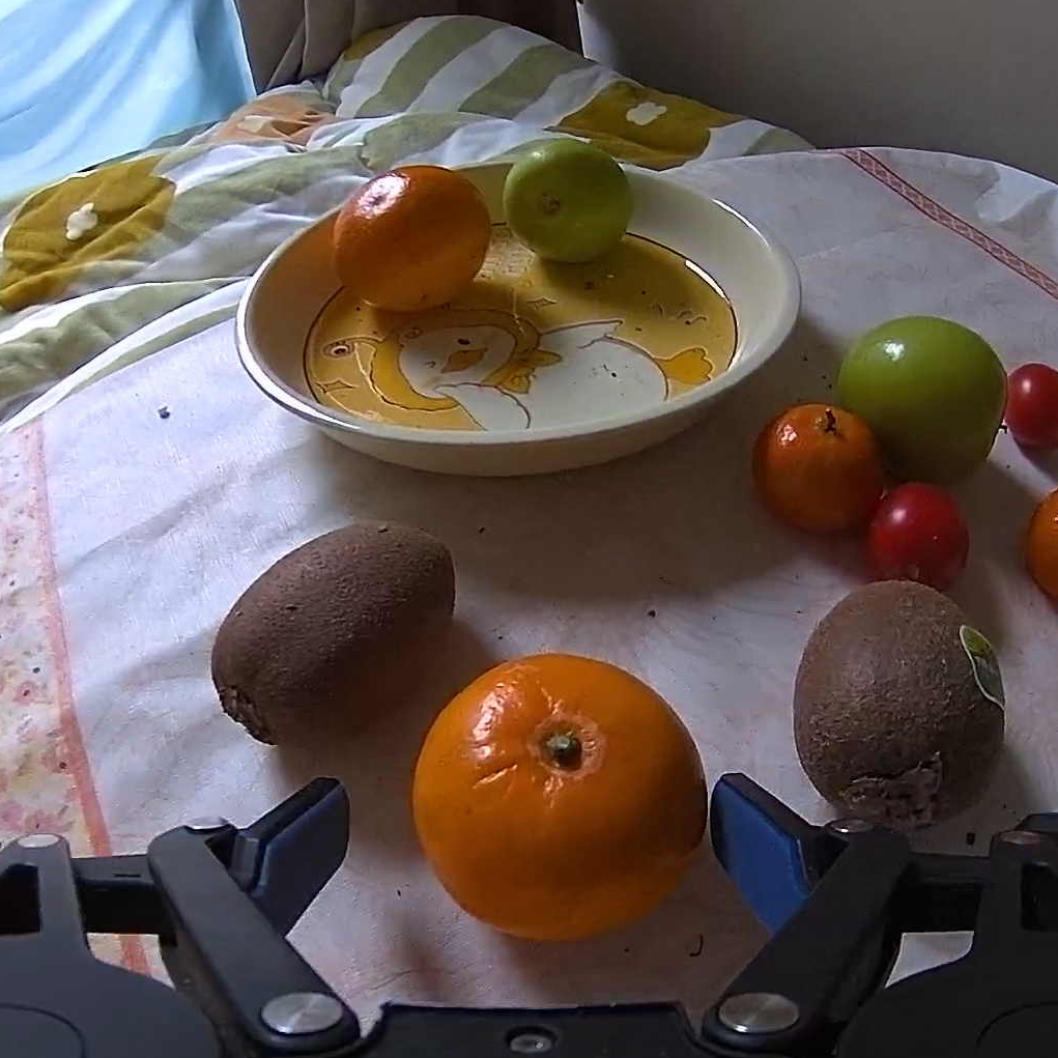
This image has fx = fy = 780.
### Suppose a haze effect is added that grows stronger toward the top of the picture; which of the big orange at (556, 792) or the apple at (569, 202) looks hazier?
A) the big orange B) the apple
B

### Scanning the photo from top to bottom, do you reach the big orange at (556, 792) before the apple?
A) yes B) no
B

